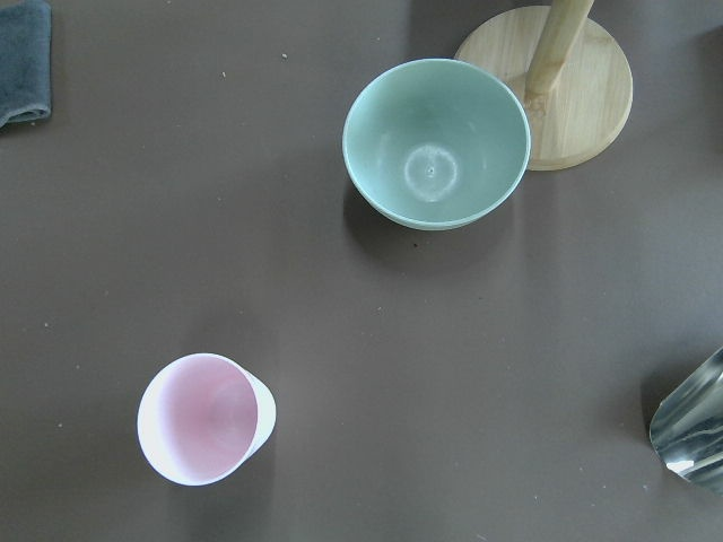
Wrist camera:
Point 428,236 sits 41.8 centimetres from the camera.
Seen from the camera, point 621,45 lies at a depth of 44.7 centimetres.
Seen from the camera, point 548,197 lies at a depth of 41.8 centimetres.
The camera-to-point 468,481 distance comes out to 37.0 centimetres.
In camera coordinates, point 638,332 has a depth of 38.6 centimetres.
